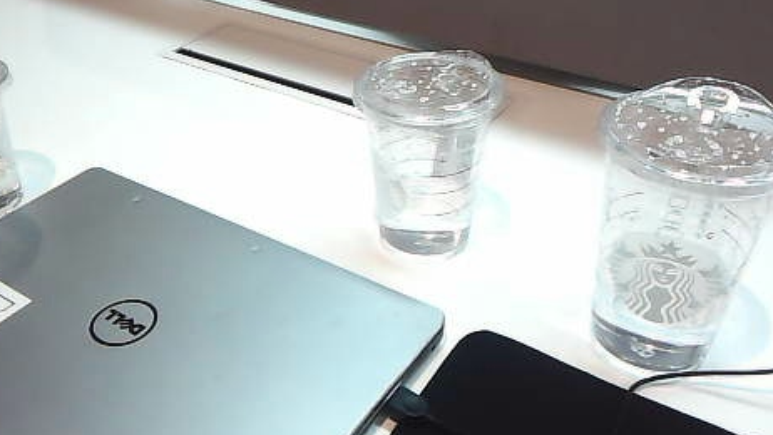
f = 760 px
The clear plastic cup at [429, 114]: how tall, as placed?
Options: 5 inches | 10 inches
5 inches
